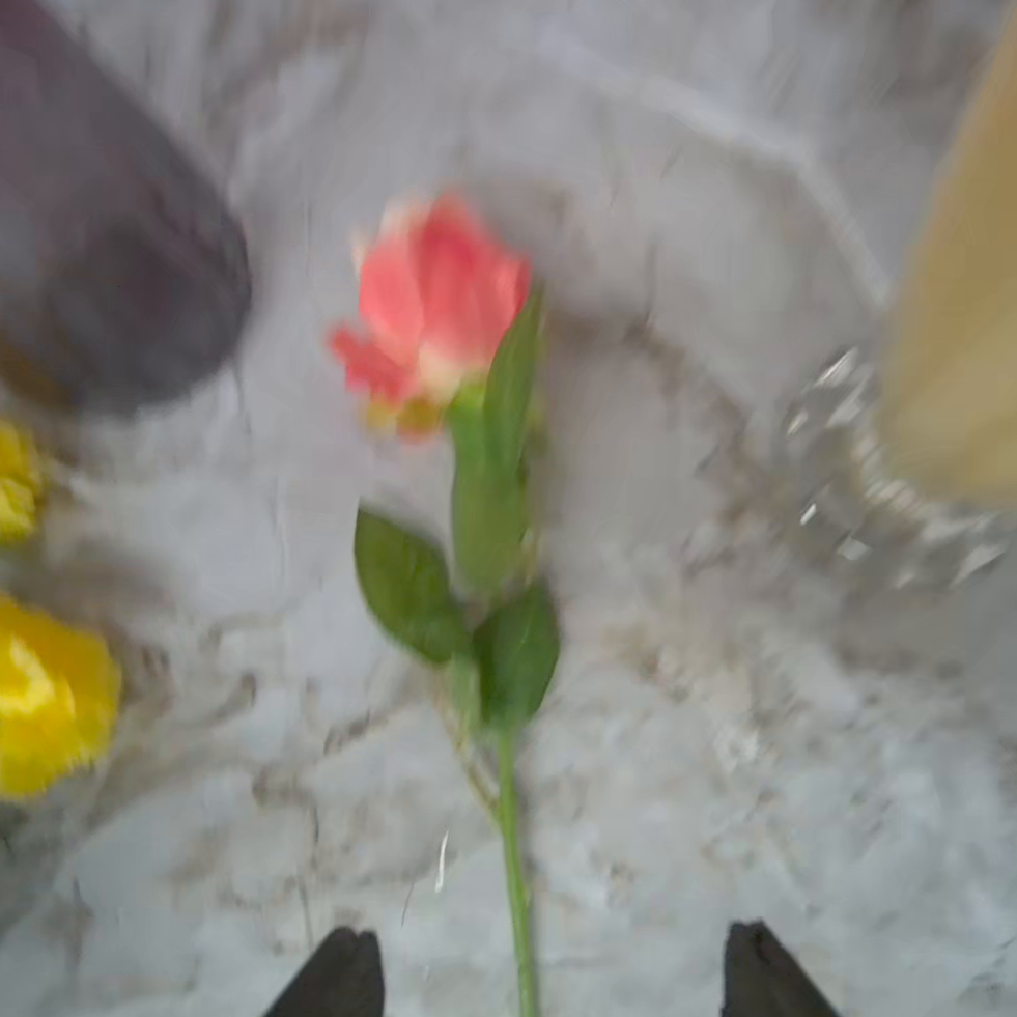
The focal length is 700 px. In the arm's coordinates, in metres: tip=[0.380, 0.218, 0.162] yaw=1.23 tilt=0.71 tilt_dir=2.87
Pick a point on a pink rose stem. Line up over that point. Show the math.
Pink rose stem: at (508, 738)
Spot straight below the gripper: (579, 837)
Error right in the image ≈ -0.023 m
Error up in the image ≈ 0.030 m
Image right, in the arm's axes = (cos(yaw), sin(yaw)) = (cos(1.23), sin(1.23)) = (0.334, 0.942)
Image up, in the arm's axes = (-sin(yaw), cos(yaw)) = (-0.942, 0.334)
Move = error right · image right + error up · image up = -0.023 · (0.334, 0.942) + 0.030 · (-0.942, 0.334) = (-0.036, -0.012) m
New position = tip + move = (0.380, 0.218) + (-0.036, -0.012) = (0.344, 0.206) m
Length of the move = √((-0.036)² + (-0.012)²) = 0.038 m
Lined up before moving (within 0.02 m)? 0.038 ≥ 0.02, so no
